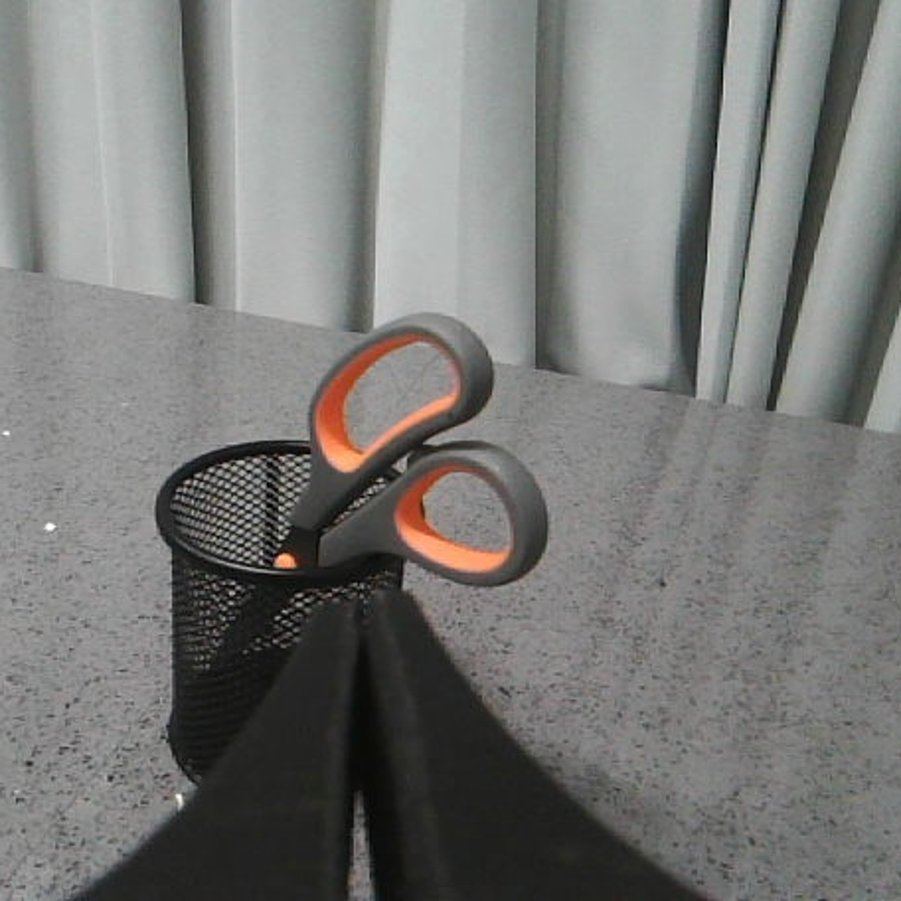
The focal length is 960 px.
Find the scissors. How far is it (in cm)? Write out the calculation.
Position in the image: (392, 524)
Opposite edges: (410, 557), (431, 315)
Span in pixels = sqrt((431 - 410)^2 + (557 - 315)^2) = 243 px
Physical span: about 6.5 cm
Distance from the camera = focal length * physical span / span in pixels = 960 * 6.5 / 243 = 25.7 cm
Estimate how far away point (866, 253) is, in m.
0.63
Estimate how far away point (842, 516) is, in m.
0.54
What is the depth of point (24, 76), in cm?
79.7
